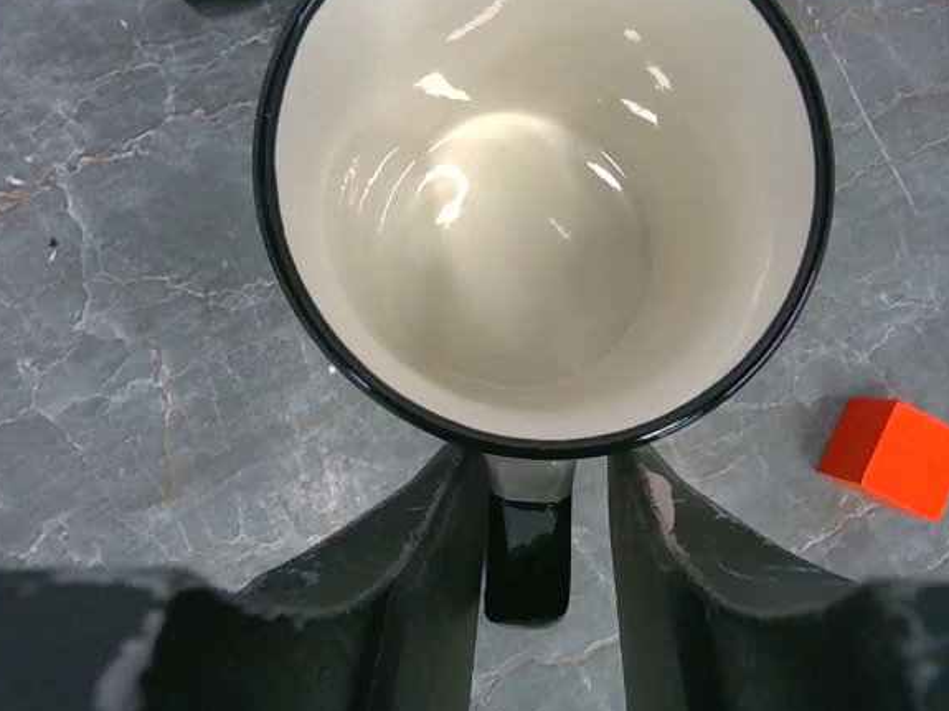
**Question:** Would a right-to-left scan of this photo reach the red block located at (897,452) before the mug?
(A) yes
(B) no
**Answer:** A

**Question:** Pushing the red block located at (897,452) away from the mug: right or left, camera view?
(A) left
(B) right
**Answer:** B

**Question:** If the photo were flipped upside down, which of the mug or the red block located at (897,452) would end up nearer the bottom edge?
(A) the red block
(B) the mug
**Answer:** B

